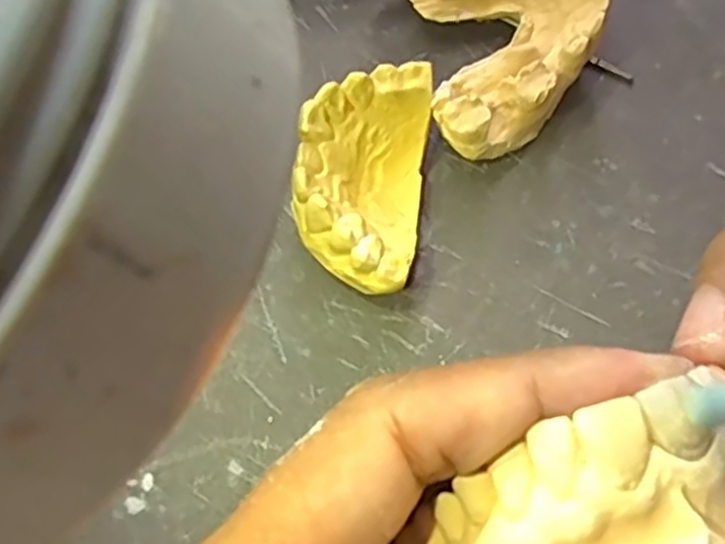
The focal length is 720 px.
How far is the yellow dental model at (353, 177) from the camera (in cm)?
17.7
